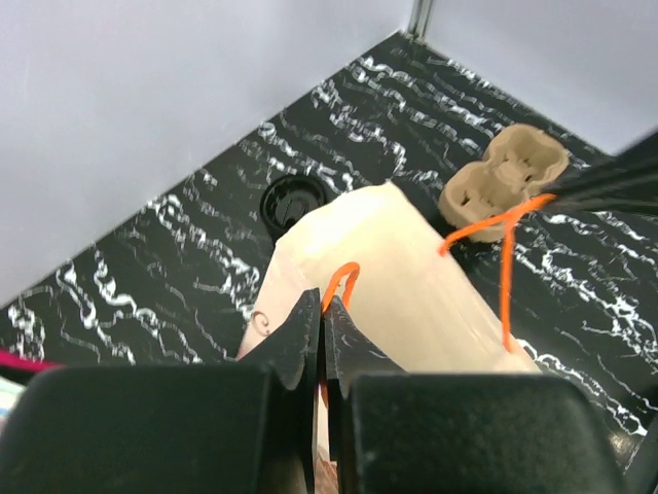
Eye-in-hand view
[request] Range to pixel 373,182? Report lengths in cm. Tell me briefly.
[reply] Measured from the camera, pixel 373,182 is 64.4 cm away.
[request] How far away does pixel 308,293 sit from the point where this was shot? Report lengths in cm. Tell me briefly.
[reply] From the viewpoint of this photo, pixel 308,293 is 14.0 cm away.
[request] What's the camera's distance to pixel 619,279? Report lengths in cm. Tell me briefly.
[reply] The z-distance from the camera to pixel 619,279 is 57.5 cm.
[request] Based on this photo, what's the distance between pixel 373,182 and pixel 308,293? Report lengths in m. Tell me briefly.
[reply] Going straight from pixel 373,182 to pixel 308,293 covers 0.524 m.
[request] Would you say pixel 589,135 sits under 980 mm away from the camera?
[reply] yes
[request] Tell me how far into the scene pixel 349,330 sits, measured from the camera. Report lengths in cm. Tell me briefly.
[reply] From where the picture was taken, pixel 349,330 is about 10.4 cm away.
